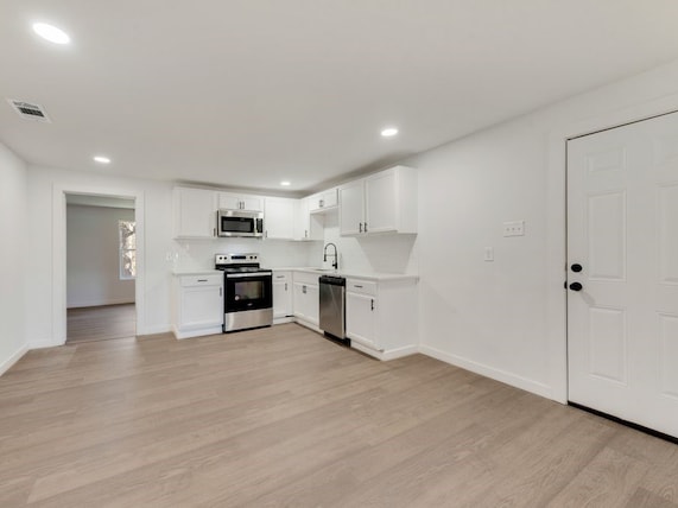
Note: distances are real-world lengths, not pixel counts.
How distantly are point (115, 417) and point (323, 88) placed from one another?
2.83 meters

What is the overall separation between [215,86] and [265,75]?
0.38 metres

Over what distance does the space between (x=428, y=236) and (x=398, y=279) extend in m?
0.60

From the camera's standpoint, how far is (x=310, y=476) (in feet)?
5.36

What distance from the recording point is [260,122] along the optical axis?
261 centimetres

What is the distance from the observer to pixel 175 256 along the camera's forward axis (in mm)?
4659

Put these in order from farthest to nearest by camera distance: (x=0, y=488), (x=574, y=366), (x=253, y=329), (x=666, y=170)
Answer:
1. (x=253, y=329)
2. (x=574, y=366)
3. (x=666, y=170)
4. (x=0, y=488)

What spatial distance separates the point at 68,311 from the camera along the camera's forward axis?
6.13m

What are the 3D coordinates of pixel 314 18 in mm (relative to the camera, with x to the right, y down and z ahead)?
(-128, -1155, 1478)

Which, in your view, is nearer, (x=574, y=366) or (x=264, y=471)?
(x=264, y=471)

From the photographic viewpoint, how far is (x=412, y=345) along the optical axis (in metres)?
3.61

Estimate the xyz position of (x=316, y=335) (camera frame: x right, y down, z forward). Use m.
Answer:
(-0.35, 1.19, 4.40)

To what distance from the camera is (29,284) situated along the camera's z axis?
367cm

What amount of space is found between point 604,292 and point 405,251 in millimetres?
1930

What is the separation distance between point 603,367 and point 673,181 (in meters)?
1.32

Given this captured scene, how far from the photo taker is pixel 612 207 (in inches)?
88.3

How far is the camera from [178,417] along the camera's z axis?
2.18 metres

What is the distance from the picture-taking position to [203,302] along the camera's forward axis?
14.3ft

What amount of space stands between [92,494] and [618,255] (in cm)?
349

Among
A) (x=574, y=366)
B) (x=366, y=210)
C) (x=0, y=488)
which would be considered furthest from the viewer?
(x=366, y=210)

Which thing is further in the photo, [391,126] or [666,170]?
[391,126]

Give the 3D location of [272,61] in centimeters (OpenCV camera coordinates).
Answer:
(-40, -115, 179)
